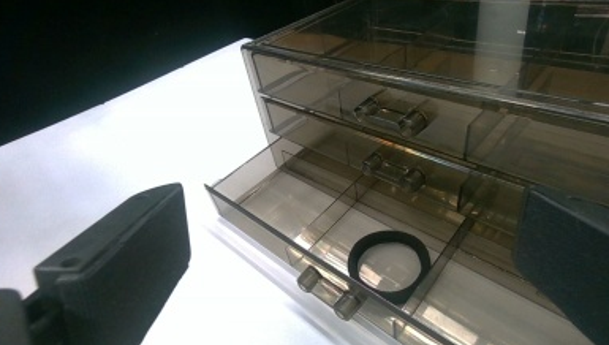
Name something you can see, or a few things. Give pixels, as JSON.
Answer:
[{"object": "small black ring band", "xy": [388, 265]}]

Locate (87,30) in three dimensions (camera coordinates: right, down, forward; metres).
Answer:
(-0.565, -0.370, 0.904)

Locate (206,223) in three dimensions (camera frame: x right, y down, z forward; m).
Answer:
(-0.071, 0.037, 0.251)

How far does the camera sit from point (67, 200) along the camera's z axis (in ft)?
0.99

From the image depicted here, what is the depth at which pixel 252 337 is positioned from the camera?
0.18 m

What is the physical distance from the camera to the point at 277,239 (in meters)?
0.19

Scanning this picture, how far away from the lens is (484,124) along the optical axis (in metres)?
0.14

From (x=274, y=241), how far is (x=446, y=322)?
9.9 centimetres

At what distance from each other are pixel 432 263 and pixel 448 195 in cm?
4.4

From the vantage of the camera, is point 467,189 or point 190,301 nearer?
point 467,189

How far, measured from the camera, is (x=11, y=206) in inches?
12.08

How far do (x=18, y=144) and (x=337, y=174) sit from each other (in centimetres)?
39.2

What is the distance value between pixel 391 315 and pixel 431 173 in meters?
0.07

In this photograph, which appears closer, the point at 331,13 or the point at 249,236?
the point at 249,236

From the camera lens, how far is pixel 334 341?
0.17m

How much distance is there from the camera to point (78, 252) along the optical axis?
2.31 inches

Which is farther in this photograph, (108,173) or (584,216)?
(108,173)

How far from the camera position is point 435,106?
0.15 m
